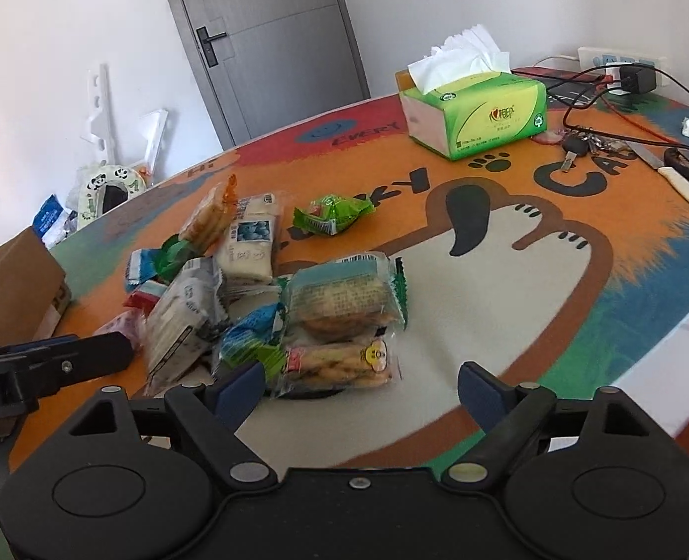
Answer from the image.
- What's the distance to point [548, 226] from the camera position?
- ~22.7 cm.
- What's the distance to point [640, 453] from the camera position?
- ~4.9 cm.
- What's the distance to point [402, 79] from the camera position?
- ~53.2 cm.
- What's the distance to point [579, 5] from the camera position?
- ~47.5 cm.
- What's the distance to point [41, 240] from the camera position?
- ~30.8 cm.
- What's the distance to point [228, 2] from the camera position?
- ~144.4 cm.
